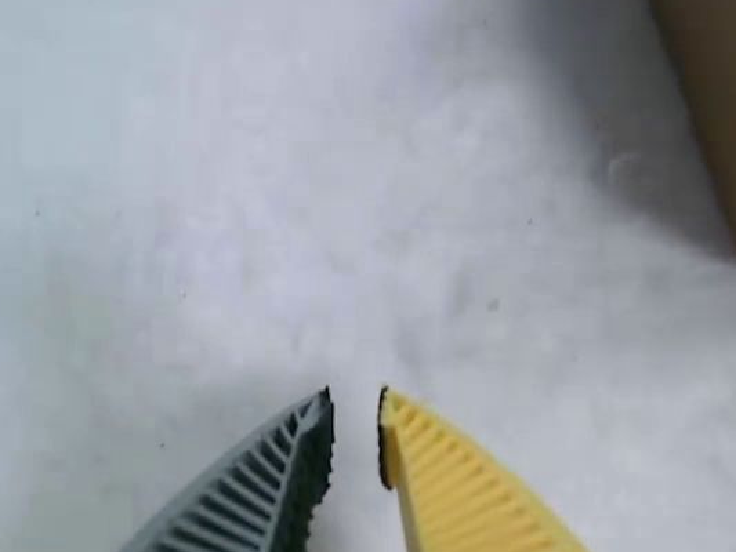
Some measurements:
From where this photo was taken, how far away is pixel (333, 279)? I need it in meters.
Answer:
Somewhere near 0.170 m.
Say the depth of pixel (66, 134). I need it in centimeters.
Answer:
That's 20.3 cm.
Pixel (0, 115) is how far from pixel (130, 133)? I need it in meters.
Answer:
Best guess: 0.047 m.
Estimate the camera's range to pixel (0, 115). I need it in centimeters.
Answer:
About 20.8 cm from the camera.
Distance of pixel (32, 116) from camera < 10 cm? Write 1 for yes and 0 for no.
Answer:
0
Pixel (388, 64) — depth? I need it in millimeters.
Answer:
197 mm, roughly.
